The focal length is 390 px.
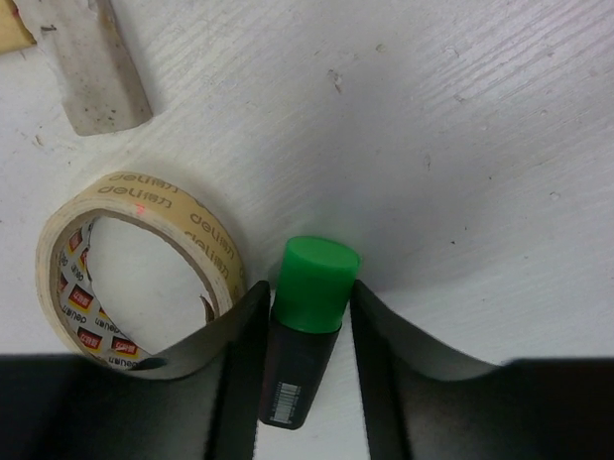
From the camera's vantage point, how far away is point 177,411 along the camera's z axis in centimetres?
5.1

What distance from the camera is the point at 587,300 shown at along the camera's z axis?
0.464 feet

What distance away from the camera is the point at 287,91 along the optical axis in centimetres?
11.5

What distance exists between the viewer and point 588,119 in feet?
0.360

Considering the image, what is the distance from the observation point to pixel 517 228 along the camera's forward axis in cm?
13.0

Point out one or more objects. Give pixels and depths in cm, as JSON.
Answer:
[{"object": "green-capped black plastic highlighter", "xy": [307, 334], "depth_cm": 14.1}]

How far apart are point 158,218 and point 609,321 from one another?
0.553 ft

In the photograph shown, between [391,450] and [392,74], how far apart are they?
3.71 inches

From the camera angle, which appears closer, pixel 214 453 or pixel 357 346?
pixel 214 453

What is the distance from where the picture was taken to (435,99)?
0.367 ft

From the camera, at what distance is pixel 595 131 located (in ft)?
0.364

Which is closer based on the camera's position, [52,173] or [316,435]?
[52,173]

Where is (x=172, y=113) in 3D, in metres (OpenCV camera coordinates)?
(-0.042, -0.036, 0.122)

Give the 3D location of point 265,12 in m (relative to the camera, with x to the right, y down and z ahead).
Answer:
(-0.011, -0.058, 0.105)

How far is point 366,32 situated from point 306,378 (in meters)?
0.125

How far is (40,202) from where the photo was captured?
0.477 feet

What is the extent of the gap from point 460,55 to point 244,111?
6.4 cm

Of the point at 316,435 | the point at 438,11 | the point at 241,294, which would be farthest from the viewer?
the point at 316,435
